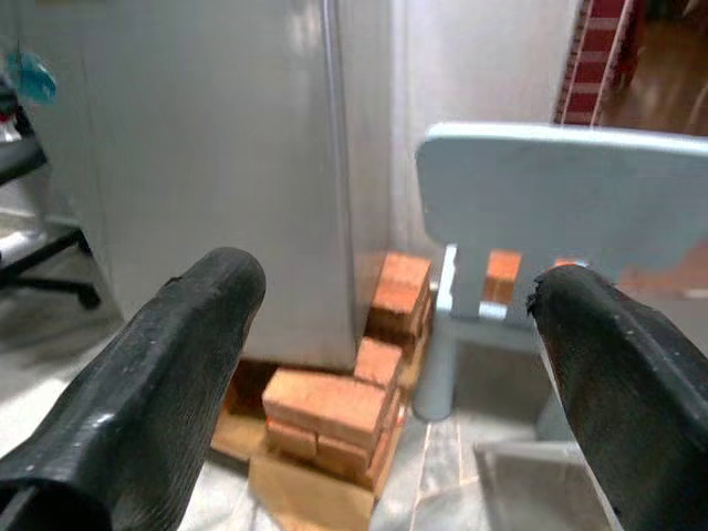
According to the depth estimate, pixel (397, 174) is 95cm from the camera.
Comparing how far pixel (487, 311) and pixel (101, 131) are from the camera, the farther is pixel (487, 311).
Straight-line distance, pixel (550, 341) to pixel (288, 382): 69cm.
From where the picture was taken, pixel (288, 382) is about 74cm away.
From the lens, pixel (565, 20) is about 69cm away.
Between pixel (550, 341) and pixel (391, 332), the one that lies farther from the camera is pixel (391, 332).
